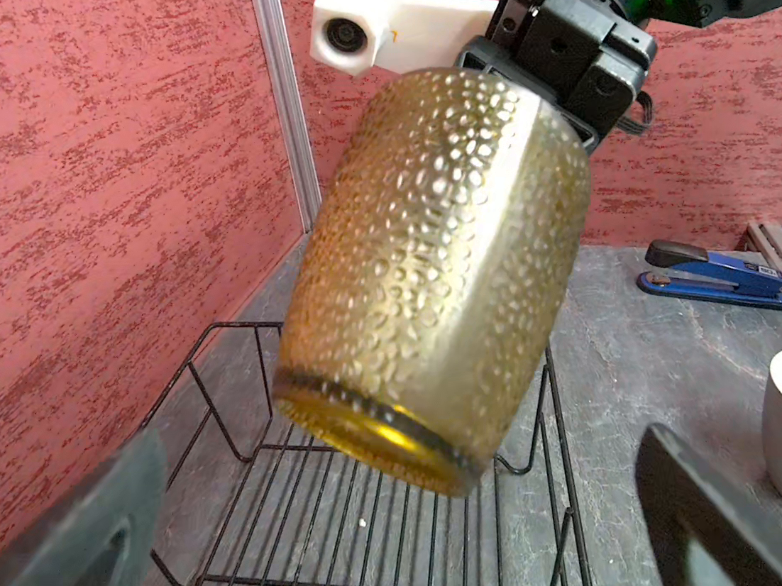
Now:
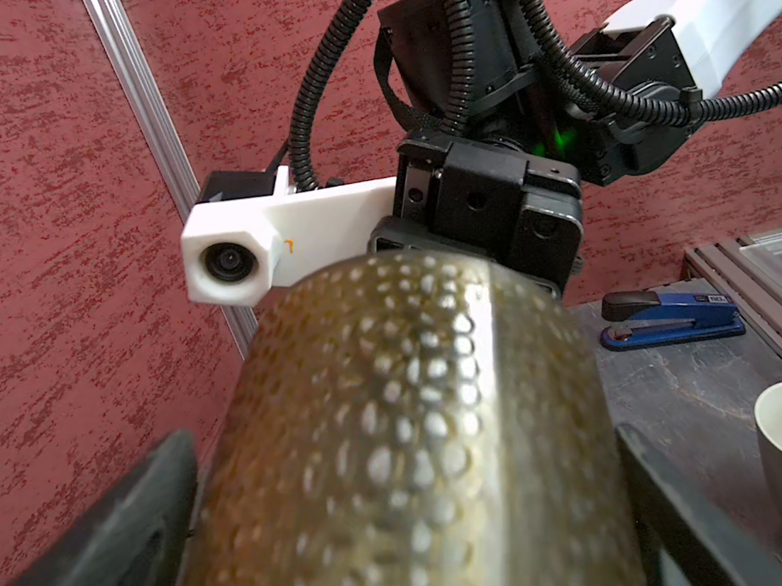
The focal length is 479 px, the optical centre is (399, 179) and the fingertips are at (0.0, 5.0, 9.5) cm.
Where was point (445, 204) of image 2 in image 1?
[532, 40]
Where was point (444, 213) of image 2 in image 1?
[528, 48]
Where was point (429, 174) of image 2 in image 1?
[526, 10]
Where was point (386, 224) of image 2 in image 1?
[477, 42]
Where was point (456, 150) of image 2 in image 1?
out of view
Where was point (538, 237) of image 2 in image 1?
[597, 92]
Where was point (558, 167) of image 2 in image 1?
[639, 36]
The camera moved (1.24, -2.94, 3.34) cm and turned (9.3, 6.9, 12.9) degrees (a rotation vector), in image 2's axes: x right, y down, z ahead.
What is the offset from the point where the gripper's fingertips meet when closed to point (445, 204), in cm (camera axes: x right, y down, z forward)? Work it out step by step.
Same point in image 1: (532, 40)
Lens distortion: small, but non-square pixels can throw off triangulation
Estimated depth ≈ 16.5 cm
Right of the camera = (x − centre x) × depth / focal length = (445 − 399) × 16.5 / 479 = 1.6 cm
Down from the camera = (y − centre y) × depth / focal length = (204 − 179) × 16.5 / 479 = 0.9 cm
From the fingertips = (right, down, depth) − fingertips = (1.6, 0.9, 16.5) − (0.0, 5.0, 9.5) = (1.6, -4.1, 7.0) cm
If I closed now, would that point be between the fingertips? no
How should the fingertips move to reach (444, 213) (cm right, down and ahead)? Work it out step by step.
Same point in image 1: (528, 48)
Lens distortion: small, but non-square pixels can throw off triangulation
Estimated depth ≈ 16.6 cm
Right of the camera = (x − centre x) × depth / focal length = (444 − 399) × 16.6 / 479 = 1.6 cm
Down from the camera = (y − centre y) × depth / focal length = (213 − 179) × 16.6 / 479 = 1.2 cm
From the fingertips = (right, down, depth) − fingertips = (1.6, 1.2, 16.6) − (0.0, 5.0, 9.5) = (1.6, -3.8, 7.1) cm
If I closed now, would that point be between the fingertips? no
